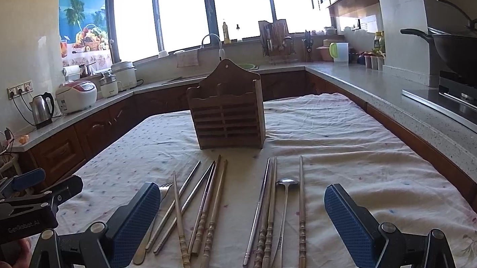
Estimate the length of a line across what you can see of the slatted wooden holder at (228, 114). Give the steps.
True span ~ 19.6 cm
Edges: (221, 59), (229, 147)
Span in pixels = sqrt((229 - 221)**2 + (147 - 59)**2) = 88 px
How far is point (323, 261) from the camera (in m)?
0.160
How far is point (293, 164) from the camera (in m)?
0.343
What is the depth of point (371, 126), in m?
0.421
